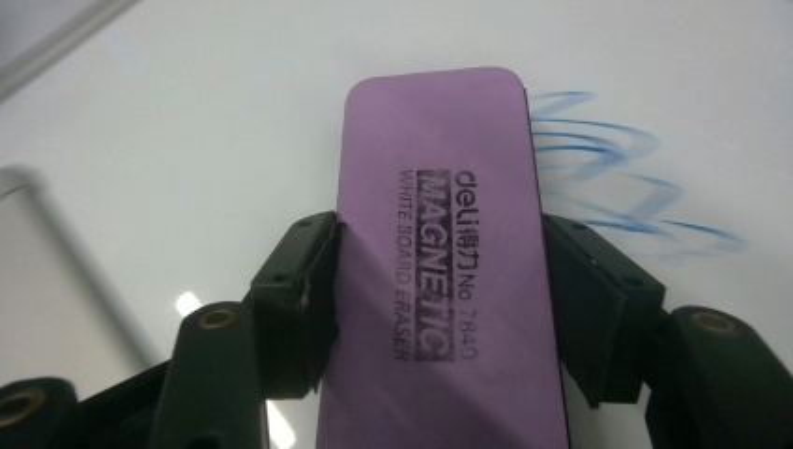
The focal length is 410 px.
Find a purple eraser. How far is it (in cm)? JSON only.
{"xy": [442, 380], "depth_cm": 7.5}
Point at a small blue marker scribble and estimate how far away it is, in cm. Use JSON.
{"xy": [595, 191], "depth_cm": 12.7}
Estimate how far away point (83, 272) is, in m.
0.143
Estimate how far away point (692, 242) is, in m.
0.117
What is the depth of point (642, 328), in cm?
6.4
